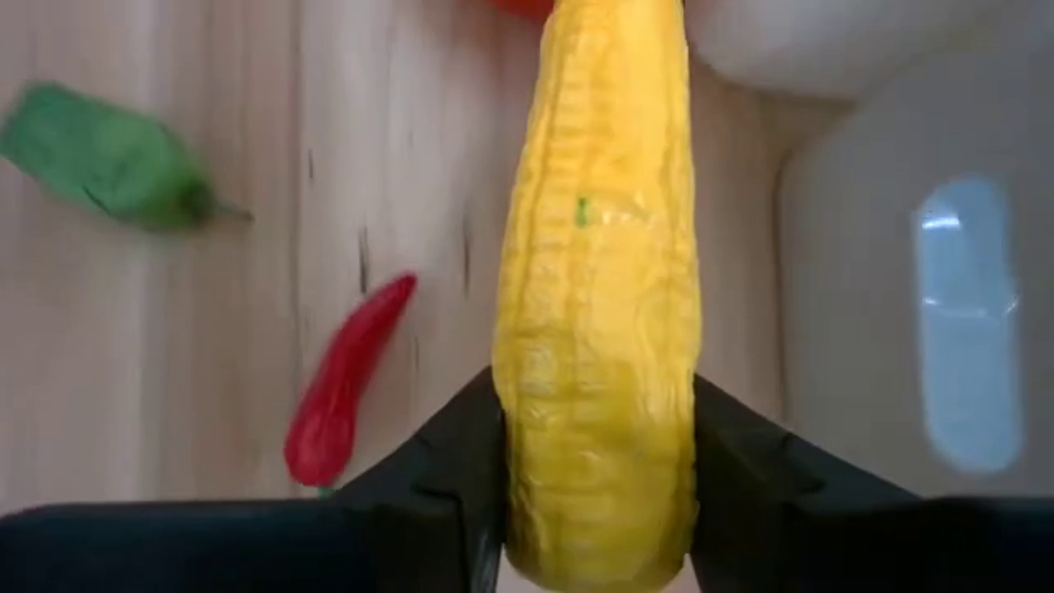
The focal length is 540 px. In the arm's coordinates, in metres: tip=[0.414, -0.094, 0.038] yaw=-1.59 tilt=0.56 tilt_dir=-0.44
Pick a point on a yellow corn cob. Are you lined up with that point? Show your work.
Yellow corn cob: pixel (596, 280)
Going straight down, the gripper lands at: (585, 390)
Offset right in the image ≈ -0.008 m (as if seen from straight overhead; perspective puts the point's pixel right of the landing spot)
Offset up in the image ≈ 0.017 m
Image right, in the arm's axes = (cos(yaw), sin(yaw)) = (cos(-1.59), sin(-1.59)) = (-0.019, -1.000)
Image up, in the arm's axes = (-sin(yaw), cos(yaw)) = (1.000, -0.019)
Move = offset right · image right + offset up · image up = -0.008 · (-0.019, -1.000) + 0.017 · (1.000, -0.019) = (0.017, 0.008) m
Target = tip + move = (0.414, -0.094) + (0.017, 0.008) = (0.431, -0.086) m
Distance to move = √(0.017² + 0.008²) = 0.019 m
Lined up (within 0.02 m)? 0.019 < 0.02, so yes
